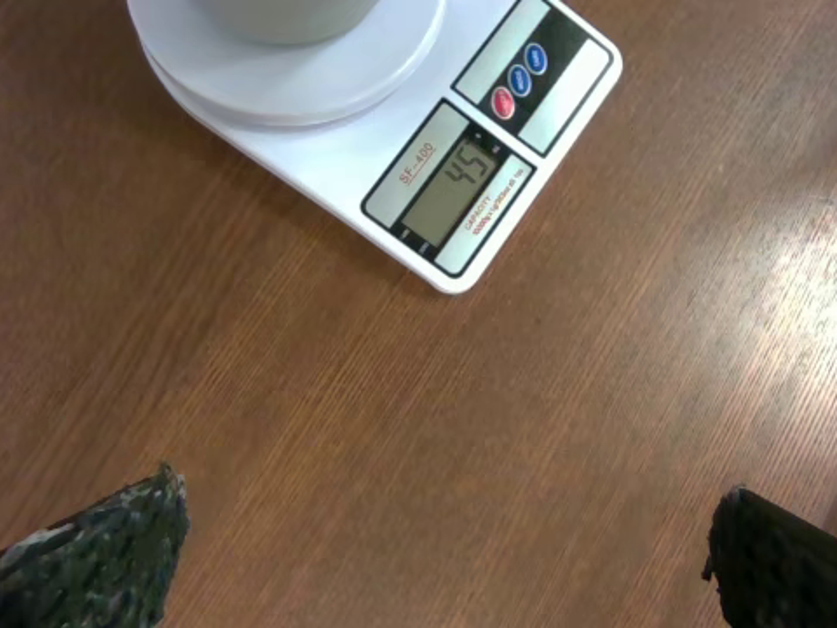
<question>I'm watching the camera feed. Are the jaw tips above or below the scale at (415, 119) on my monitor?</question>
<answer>Below.</answer>
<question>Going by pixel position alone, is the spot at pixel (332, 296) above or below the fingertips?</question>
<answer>Above.</answer>
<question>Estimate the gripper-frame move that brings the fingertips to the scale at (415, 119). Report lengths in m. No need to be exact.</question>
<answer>Left: 0.02 metres; up: 0.04 metres; forward: 0.21 metres.</answer>
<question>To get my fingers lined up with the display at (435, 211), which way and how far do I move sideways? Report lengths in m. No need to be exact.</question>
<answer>Left: 0.01 metres.</answer>
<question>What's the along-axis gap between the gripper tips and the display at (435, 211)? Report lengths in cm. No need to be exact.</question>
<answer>18 centimetres.</answer>
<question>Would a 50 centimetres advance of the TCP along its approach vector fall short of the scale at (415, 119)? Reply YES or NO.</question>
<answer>NO.</answer>
